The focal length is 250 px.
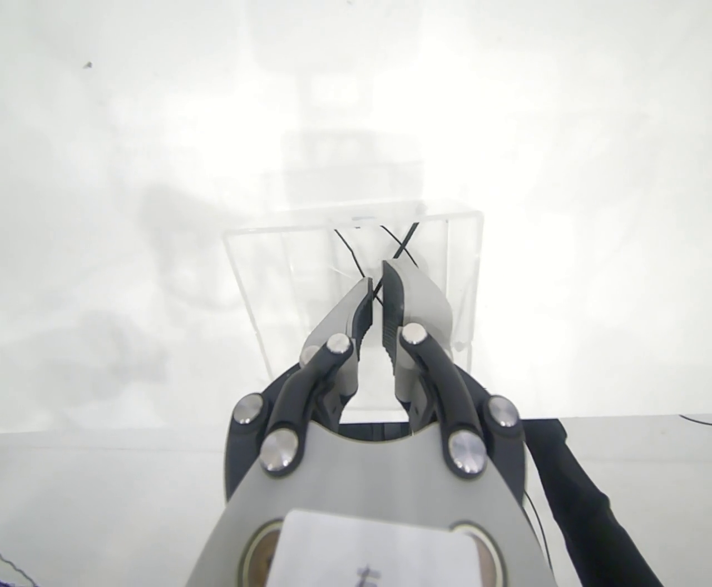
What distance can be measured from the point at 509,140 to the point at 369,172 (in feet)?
0.216

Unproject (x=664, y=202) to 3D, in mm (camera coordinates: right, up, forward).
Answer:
(139, 35, 120)

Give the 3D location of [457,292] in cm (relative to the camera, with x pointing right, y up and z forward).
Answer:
(4.7, -1.1, 14.6)

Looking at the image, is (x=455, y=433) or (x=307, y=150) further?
(x=307, y=150)

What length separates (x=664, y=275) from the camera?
0.442ft

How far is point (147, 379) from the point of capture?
0.187 metres

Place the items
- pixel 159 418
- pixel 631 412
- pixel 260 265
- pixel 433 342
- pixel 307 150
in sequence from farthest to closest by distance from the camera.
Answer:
pixel 159 418 → pixel 631 412 → pixel 260 265 → pixel 307 150 → pixel 433 342

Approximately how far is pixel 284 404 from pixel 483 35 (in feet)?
0.493

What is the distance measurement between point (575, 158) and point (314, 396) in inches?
5.82

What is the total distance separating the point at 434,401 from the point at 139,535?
302.4 centimetres

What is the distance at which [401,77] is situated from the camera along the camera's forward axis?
0.105 m

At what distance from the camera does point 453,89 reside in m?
0.106

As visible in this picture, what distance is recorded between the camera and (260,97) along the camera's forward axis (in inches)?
4.37

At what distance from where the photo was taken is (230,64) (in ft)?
0.349

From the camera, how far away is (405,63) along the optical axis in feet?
0.339

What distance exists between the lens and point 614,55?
9.9 centimetres

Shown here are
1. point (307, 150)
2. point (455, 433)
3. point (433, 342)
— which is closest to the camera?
point (455, 433)

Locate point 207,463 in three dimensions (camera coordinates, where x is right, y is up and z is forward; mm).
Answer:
(-936, -1042, 1364)

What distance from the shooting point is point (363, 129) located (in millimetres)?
114

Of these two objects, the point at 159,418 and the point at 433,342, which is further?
the point at 159,418

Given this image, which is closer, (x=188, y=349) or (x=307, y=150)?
(x=307, y=150)

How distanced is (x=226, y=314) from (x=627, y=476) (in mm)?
2020

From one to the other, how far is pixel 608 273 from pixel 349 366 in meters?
0.149
